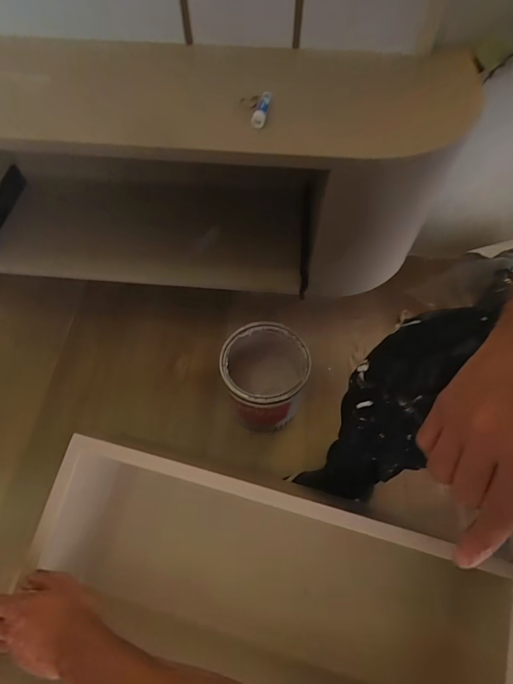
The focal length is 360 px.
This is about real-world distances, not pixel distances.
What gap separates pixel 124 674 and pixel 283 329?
521 mm

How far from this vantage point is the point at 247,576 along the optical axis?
24.66 inches

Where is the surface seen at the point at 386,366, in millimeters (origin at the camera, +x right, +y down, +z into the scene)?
(134, 25, 372)

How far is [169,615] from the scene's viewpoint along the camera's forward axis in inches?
23.32

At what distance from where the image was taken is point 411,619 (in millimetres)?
585

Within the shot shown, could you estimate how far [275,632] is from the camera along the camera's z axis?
58.8cm

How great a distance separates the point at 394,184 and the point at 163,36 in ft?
1.61

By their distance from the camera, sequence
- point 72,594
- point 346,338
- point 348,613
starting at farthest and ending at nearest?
point 346,338 → point 348,613 → point 72,594

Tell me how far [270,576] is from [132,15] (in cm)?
103.4

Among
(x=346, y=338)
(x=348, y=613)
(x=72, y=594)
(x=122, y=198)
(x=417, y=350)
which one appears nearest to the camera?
(x=417, y=350)

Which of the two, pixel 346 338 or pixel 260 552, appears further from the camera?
pixel 346 338

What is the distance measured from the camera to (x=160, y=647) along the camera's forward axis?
566mm

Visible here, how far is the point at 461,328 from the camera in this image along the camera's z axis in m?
0.32

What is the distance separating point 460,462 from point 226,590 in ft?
1.77

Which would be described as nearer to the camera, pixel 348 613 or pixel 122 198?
pixel 348 613

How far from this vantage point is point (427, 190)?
583 millimetres

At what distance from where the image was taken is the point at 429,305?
0.96 meters

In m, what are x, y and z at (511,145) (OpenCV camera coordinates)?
(0.544, -0.420, 0.770)

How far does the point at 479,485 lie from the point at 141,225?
0.73m

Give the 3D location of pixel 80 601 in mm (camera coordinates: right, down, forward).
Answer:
(-196, 289, 402)

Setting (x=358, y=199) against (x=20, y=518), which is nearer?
(x=358, y=199)

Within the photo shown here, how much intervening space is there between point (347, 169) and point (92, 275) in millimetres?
538

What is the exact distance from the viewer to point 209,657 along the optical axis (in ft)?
1.84
